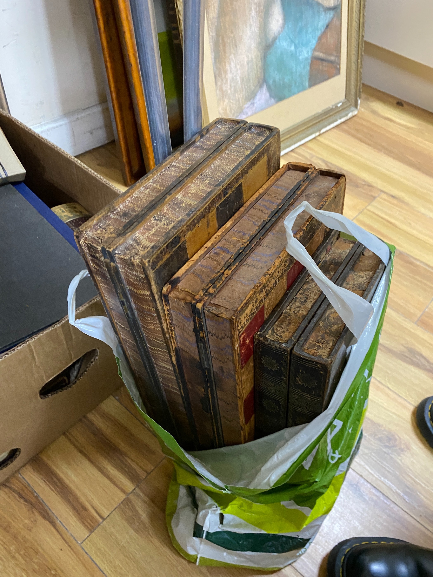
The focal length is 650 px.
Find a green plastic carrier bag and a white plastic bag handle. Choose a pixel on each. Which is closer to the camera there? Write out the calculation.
Green plastic carrier bag: pixel (281, 464), depth ≈ 71.2 cm
White plastic bag handle: pixel (333, 292), depth ≈ 63.4 cm
Comparison: 63.4 < 71.2
Closer to the camera: white plastic bag handle
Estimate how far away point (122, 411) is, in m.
0.989
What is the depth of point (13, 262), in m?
0.890
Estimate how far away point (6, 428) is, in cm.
83.8
